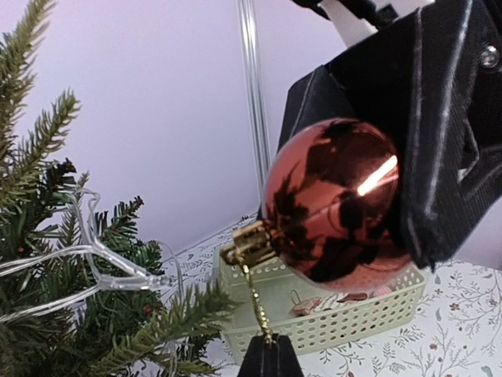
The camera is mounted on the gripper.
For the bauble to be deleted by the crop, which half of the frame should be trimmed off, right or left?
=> Right
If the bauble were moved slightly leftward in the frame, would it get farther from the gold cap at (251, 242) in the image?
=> No
